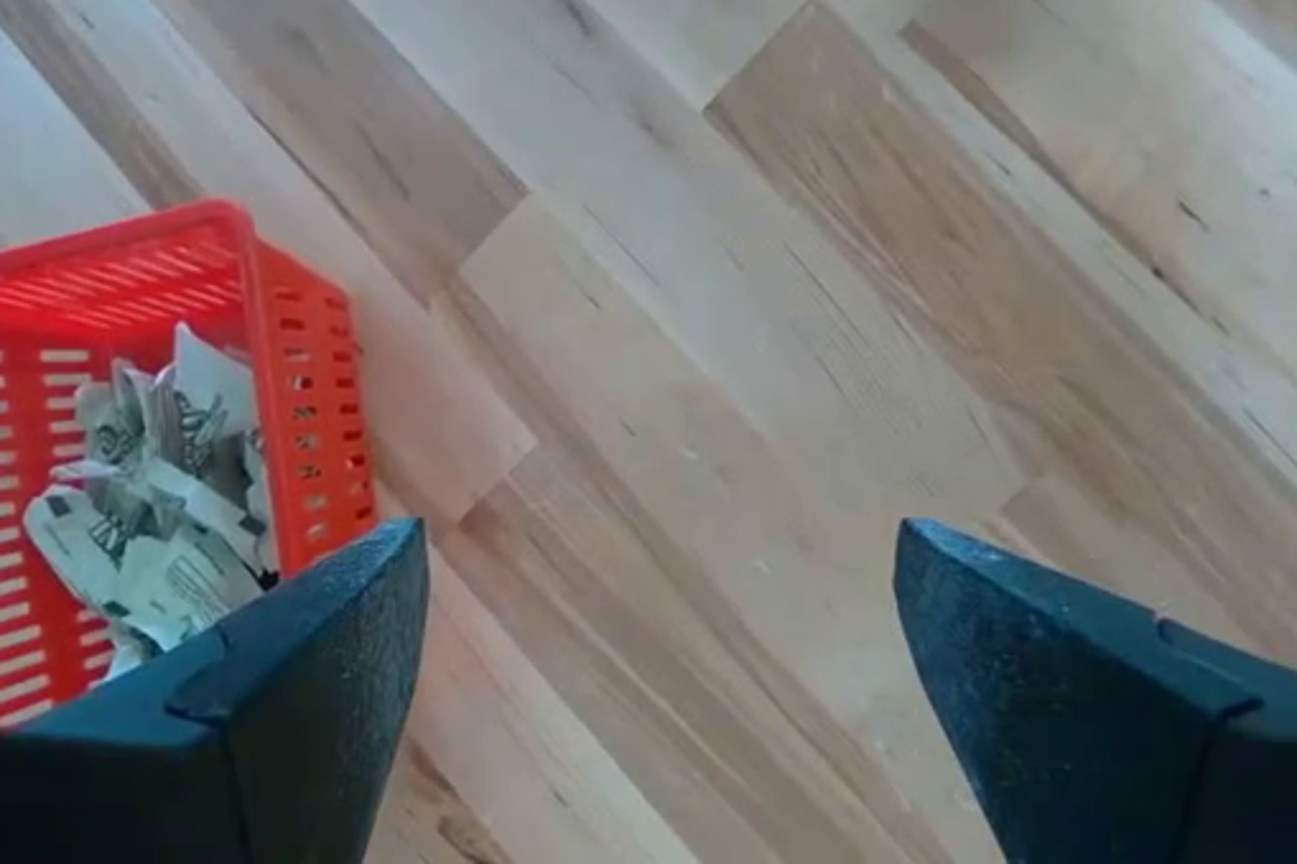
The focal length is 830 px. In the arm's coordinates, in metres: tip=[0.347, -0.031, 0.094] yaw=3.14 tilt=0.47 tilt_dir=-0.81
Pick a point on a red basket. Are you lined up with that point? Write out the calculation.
Red basket: pixel (6, 324)
Spot straight below the gripper: (774, 474)
Offset right in the image: about -0.206 m
Offset up in the image: about 0.039 m
Image right, in the arm's axes = (cos(yaw), sin(yaw)) = (cos(3.14), sin(3.14)) = (-1.000, 0.002)
Image up, in the arm's axes = (-sin(yaw), cos(yaw)) = (-0.002, -1.000)
Move = offset right * image right + offset up * image up = -0.206 * (-1.000, 0.002) + 0.039 * (-0.002, -1.000) = (0.206, -0.039) m
Target = tip + move = (0.347, -0.031) + (0.206, -0.039) = (0.553, -0.070) m
Distance to move = sqrt(0.206^2 + (-0.039)^2) = 0.210 m
Lined up (within 0.02 m)? 0.210 >= 0.02, so no
